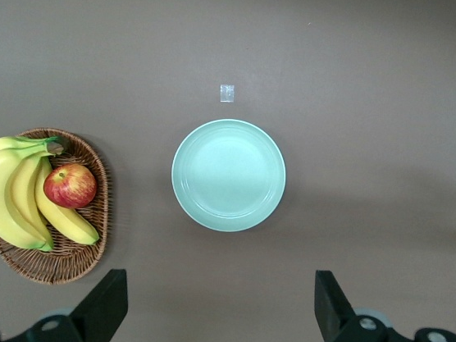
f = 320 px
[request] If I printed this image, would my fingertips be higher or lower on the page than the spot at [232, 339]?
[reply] higher
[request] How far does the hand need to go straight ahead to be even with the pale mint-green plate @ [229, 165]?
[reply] 40.6 cm
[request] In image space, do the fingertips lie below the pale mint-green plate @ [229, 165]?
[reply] yes
